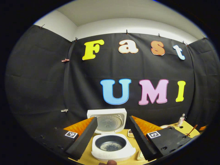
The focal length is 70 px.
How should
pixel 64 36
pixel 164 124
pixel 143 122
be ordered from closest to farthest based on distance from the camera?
pixel 143 122, pixel 164 124, pixel 64 36

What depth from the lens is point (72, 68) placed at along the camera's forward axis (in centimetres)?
84.1

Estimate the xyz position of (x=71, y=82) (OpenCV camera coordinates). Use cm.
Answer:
(-48.3, -0.1, 83.4)

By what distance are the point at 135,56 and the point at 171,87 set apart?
0.563 meters

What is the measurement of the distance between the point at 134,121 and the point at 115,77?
661 mm

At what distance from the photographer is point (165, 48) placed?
25.10 inches

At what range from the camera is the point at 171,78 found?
1.998ft

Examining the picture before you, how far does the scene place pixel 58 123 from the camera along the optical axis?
58.3 centimetres

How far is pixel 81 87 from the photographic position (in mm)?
815

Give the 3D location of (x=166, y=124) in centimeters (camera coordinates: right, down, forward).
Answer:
(68.5, 58.1, 53.9)

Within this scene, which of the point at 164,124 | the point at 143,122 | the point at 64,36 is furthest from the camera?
the point at 64,36

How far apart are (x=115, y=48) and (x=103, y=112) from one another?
2.448 ft

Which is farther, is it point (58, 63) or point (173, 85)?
point (58, 63)

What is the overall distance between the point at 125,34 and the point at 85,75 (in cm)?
78.0

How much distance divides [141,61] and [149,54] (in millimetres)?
152

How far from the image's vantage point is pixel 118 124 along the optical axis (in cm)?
40.2

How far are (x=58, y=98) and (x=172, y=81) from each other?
1337mm

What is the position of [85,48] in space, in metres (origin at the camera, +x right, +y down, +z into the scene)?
(-0.314, -0.509, 0.823)

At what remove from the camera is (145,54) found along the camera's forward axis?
69.7 cm

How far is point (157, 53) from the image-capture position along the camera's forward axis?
66.5 centimetres

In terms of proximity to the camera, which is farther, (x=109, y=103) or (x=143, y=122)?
(x=109, y=103)

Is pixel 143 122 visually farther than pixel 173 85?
No

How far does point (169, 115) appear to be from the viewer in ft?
1.796
